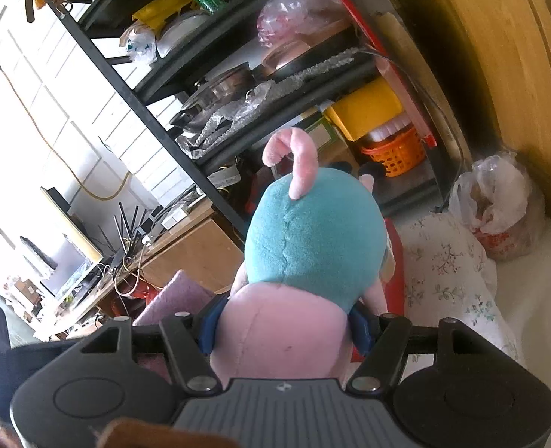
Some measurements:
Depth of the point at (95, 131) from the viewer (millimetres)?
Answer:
Maybe 967 mm.
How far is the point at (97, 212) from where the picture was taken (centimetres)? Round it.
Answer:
The camera is 120 cm from the point at (97, 212).
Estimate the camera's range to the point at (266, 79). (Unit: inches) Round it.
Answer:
The point at (266, 79) sits about 23 in away.
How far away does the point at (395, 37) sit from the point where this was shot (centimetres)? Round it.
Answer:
Somewhere near 47 cm.
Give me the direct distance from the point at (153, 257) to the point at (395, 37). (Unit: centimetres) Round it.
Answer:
Straight line: 96 cm.
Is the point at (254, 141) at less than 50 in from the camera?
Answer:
yes
